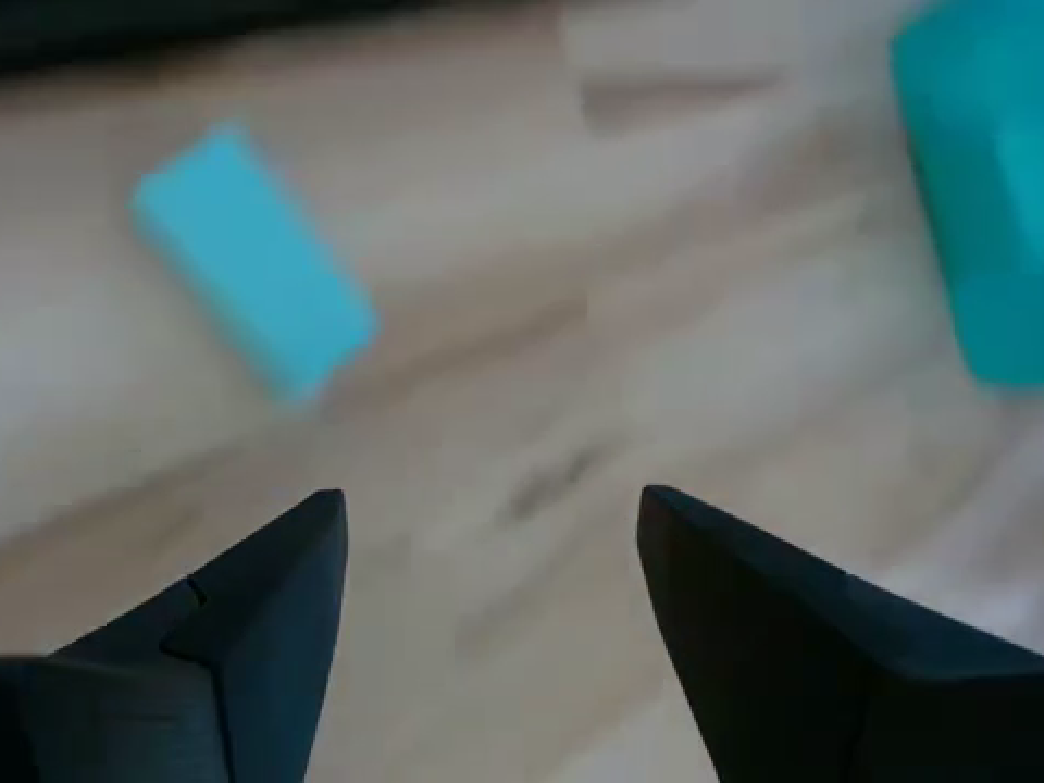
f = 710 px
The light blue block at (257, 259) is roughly 3.2 centimeters across.
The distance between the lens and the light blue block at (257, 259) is 16.6 centimeters.
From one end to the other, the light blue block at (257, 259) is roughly 6.1 centimeters.
